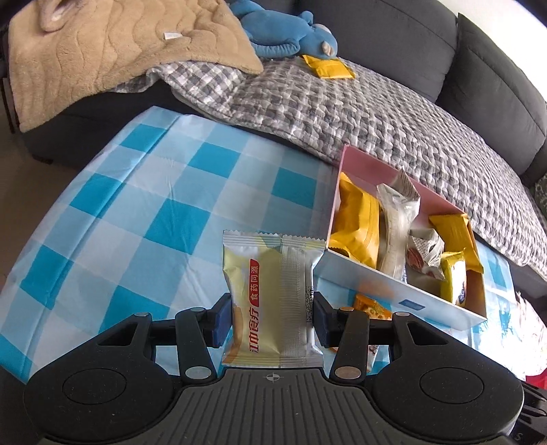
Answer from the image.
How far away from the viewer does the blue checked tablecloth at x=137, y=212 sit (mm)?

Roughly 246 millimetres.

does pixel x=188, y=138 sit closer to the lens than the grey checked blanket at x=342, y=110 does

Yes.

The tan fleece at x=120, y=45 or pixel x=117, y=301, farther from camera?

The tan fleece at x=120, y=45.

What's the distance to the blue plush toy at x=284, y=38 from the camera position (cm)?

Roughly 47.7 centimetres.

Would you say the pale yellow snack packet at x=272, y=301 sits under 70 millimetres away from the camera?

No.

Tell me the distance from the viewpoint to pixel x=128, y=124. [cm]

Roughly 31.6 centimetres.

